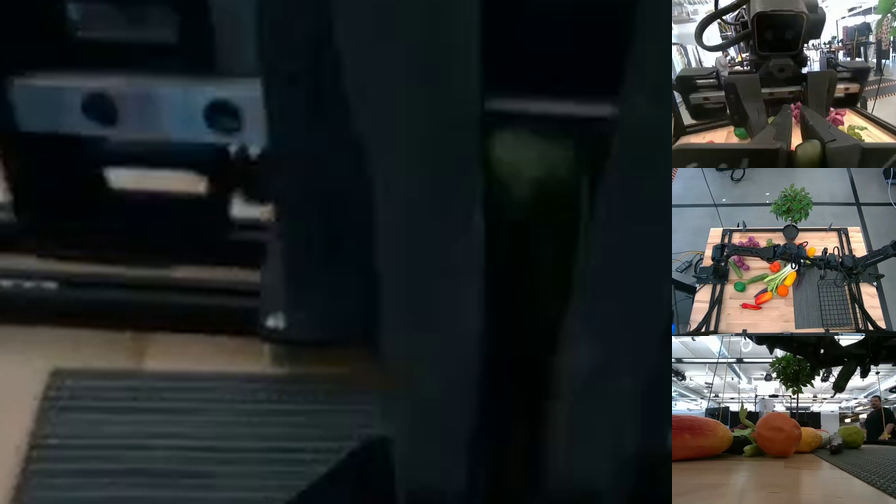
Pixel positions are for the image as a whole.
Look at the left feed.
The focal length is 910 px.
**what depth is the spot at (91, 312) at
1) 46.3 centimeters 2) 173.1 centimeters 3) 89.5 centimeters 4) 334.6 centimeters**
1)

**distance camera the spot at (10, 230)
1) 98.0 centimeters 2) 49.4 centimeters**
2)

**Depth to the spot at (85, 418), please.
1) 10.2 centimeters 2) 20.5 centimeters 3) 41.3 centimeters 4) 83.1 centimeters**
3)

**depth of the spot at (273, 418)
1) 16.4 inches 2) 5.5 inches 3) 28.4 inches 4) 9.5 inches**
1)

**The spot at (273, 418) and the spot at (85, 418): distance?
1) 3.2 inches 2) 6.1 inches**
1)

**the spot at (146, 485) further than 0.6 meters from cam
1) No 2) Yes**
1)

